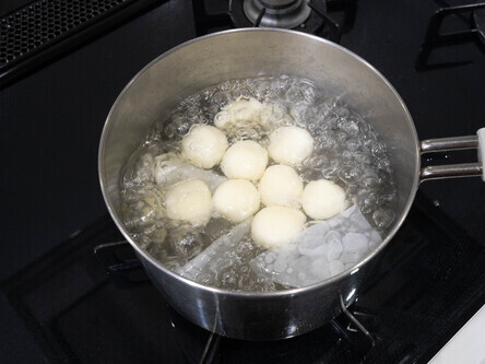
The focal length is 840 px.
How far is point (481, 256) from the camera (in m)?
0.537
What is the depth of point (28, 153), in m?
0.572
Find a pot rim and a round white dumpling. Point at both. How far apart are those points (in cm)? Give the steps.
Pot rim: pixel (278, 292), depth: about 42.9 cm
Round white dumpling: pixel (276, 225), depth: about 51.1 cm
Gap across the image: about 3.0 cm
Depth gap = 51.1 - 42.9 = 8.2 cm
Total distance = sqrt(gap across the image^2 + depth gap^2) = sqrt(3.0^2 + 8.2^2) = 8.7 cm
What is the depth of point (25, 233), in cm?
54.5
